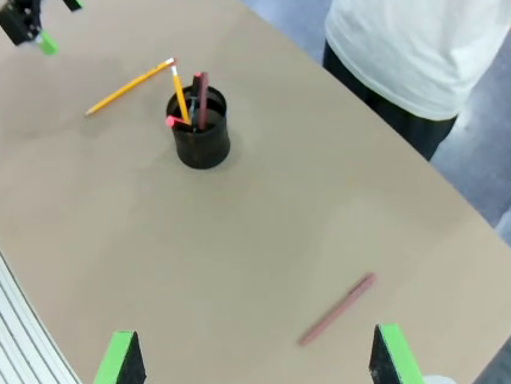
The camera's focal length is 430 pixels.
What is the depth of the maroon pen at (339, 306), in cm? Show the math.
Physical size ≈ 14.2 cm
Endpoints: (299, 345), (375, 273)
Size in pixels = √((375 − 299)² + (345 − 273)²) = 105 px
Distance from the camera = focal length × physical size / size in pixels = 430 × 14.2 / 105 = 58.2 cm
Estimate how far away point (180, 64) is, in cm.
71.6
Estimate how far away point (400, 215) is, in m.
0.612
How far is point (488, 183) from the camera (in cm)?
163.7
